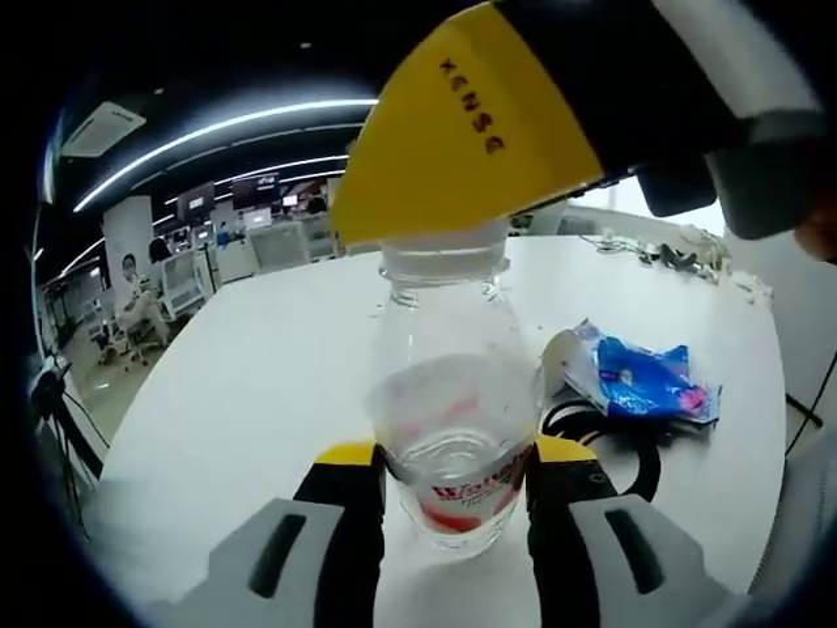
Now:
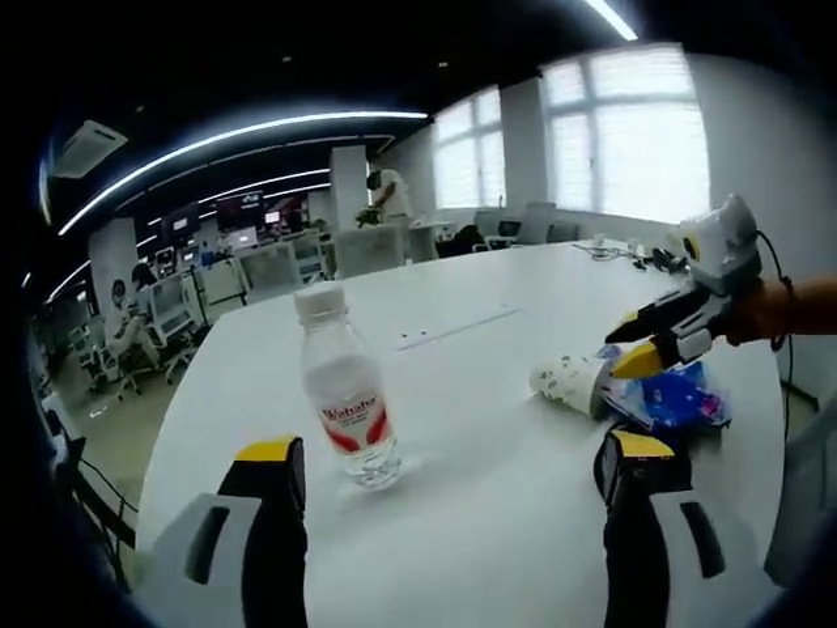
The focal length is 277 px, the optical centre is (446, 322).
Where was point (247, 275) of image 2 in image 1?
[257, 254]
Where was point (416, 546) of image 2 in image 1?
hidden
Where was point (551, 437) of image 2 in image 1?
hidden
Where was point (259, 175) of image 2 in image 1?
[276, 160]
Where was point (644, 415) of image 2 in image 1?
[602, 397]
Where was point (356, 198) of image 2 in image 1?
hidden
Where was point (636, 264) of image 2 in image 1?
[642, 259]
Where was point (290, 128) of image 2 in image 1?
[309, 114]
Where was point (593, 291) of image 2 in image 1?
[588, 278]
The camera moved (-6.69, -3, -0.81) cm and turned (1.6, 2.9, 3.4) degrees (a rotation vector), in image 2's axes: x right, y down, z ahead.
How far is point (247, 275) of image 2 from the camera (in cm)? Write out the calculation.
Match in image 1: (257, 254)
Lens distortion: too large to triangulate
Depth by eye: about 152.1 cm
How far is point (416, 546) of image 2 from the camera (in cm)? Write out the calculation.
Match in image 1: hidden, so can't triangulate
Depth by eye: about 15.8 cm
